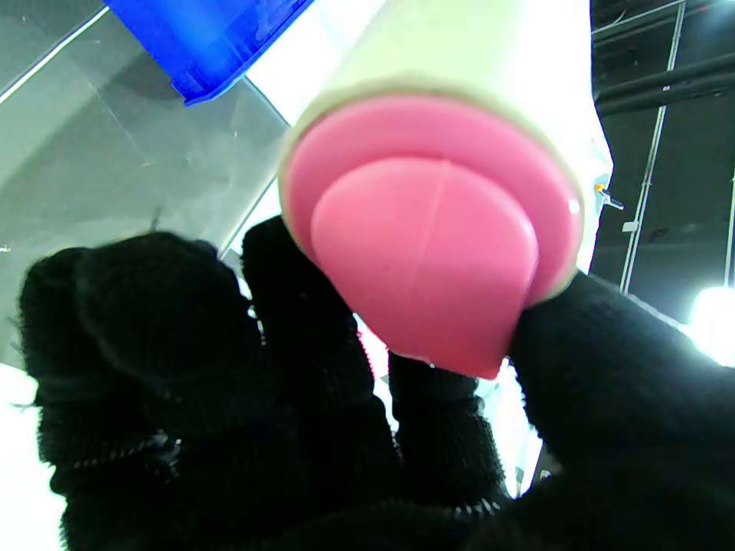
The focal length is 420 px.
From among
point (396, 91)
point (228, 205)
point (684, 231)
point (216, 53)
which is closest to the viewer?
point (396, 91)

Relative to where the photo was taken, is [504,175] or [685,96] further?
[685,96]

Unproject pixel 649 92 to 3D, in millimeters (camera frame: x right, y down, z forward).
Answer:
(1787, -1160, 2589)

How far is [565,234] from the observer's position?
6.9 centimetres

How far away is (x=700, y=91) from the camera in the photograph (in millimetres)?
2495

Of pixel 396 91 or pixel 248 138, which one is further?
pixel 248 138

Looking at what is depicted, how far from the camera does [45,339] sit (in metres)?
0.074

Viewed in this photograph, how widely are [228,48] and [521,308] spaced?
0.295 metres

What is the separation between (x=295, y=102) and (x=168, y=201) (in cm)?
20.0

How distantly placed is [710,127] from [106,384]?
130.76 inches

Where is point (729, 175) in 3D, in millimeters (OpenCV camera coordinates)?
(2120, -586, 2367)

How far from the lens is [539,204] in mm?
67

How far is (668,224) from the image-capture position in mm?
2493

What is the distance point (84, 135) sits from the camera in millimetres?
385

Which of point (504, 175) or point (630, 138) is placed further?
point (630, 138)

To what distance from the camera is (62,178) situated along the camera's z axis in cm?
37.4

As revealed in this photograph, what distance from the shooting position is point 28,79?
1.190 feet

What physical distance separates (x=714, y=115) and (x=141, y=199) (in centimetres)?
321.7

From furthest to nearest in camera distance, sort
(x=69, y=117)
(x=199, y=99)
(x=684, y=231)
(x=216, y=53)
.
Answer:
(x=684, y=231) > (x=69, y=117) > (x=199, y=99) > (x=216, y=53)

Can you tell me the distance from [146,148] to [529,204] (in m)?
0.438

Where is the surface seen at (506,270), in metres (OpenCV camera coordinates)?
(0.024, -0.001, 0.072)

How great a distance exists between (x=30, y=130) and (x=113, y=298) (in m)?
0.408

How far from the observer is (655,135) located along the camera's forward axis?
258.8cm
